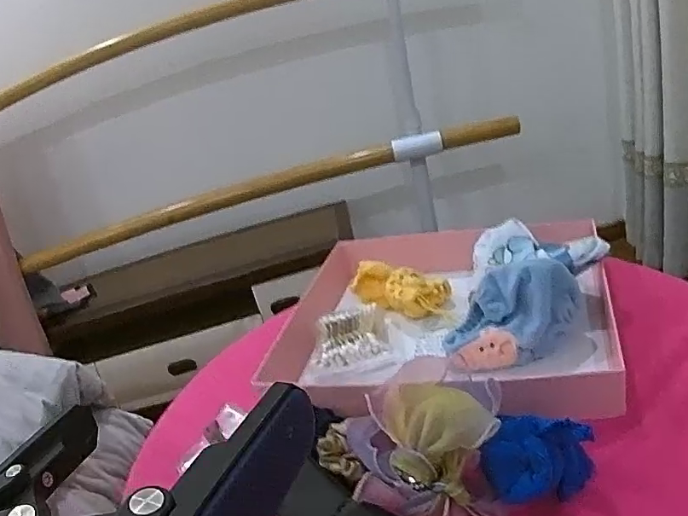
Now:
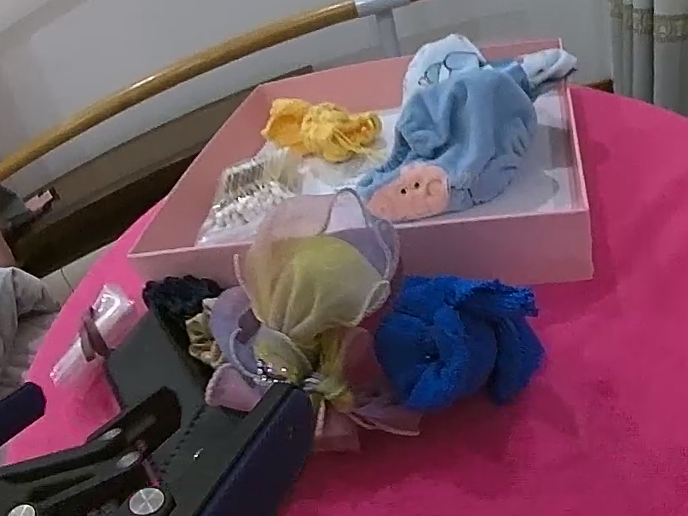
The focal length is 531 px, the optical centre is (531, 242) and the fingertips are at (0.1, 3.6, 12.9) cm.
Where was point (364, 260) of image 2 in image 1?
[479, 405]
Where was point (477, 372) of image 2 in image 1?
[555, 478]
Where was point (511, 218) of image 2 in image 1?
[570, 375]
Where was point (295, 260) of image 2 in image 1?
[426, 402]
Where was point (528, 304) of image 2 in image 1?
[588, 434]
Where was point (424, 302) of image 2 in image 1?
[516, 432]
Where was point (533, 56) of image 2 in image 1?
[576, 243]
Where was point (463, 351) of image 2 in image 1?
[548, 464]
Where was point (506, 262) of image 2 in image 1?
[565, 405]
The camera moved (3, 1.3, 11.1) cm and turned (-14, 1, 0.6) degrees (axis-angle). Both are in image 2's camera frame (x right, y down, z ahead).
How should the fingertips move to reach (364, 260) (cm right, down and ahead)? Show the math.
Match in image 1: (479, 405)
Lens distortion: small
Without the rotation = (479, 405) rotated by (14, -1, -0.6) degrees = (473, 271)
Parallax in x = 473 - 364 = 109 px
Pixels from centre = 473 - 531 = -58 px
Depth = (focal length × move right - pixels from centre × move ahead) / parallax = (531 × 3 - (-58) × 11.1) / 109 = (1593 - (-643.8)) / 109 = 2236.8 / 109 = 20.5 cm
Right of the camera ≈ -6.7 cm
Down from the camera ≈ 0.7 cm
From the fingertips = (right, down, depth) - fingertips = (-6.7, 0.7, 20.5) - (0.1, 3.6, 12.9) = (-6.8, -2.9, 7.6) cm
Between the fingers? no
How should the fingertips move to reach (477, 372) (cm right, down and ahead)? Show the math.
Match in image 1: (555, 478)
Lens distortion: large, but it mostly cancels out here
Without the rotation = (555, 478) rotated by (14, -1, -0.6) degrees = (546, 335)
Parallax in x = 546 - 477 = 69 px
Pixels from centre = 546 - 531 = 15 px
Depth = (focal length × move right - pixels from centre × move ahead) / parallax = (531 × 3 - 15 × 11.1) / 69 = (1593 - 166.5) / 69 = 1426.5 / 69 = 20.7 cm
Right of the camera ≈ -2.1 cm
Down from the camera ≈ 5.2 cm
From the fingertips = (right, down, depth) - fingertips = (-2.1, 5.2, 20.7) - (0.1, 3.6, 12.9) = (-2.2, 1.6, 7.8) cm
Between the fingers? no
